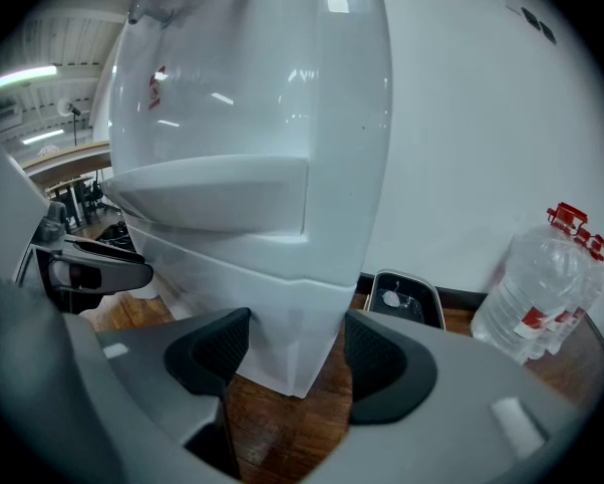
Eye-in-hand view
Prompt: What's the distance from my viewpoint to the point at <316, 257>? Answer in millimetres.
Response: The point at <316, 257> sits about 63mm away.

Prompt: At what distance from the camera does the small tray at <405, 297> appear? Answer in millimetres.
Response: Its depth is about 356mm.

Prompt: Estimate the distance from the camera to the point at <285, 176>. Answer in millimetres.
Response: It's roughly 59mm from the lens.

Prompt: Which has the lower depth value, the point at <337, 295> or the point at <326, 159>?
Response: I'd say the point at <326, 159>.

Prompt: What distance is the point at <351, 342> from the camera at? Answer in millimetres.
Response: About 80mm from the camera.

